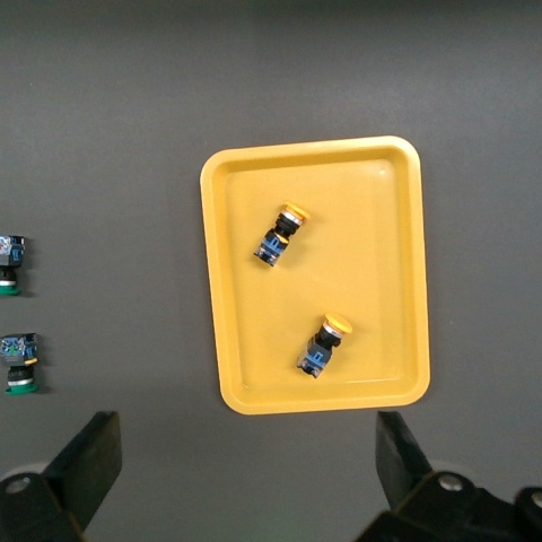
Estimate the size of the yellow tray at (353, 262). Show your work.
Actual size: about 33.6 cm
Opposite edges: (307, 144), (329, 409)
Apparent size = sqrt((329 - 307)^2 + (409 - 144)^2) = 266 px
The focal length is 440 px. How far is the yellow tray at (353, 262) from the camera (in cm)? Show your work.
Depth = focal length * actual size / apparent size = 440 * 33.6 / 266 = 55.6 cm
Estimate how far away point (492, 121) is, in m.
0.54
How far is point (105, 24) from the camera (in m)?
0.55
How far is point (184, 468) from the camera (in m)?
0.61
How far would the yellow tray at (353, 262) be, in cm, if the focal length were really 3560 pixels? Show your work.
Depth = focal length * actual size / apparent size = 3560 * 33.6 / 266 = 449.7 cm
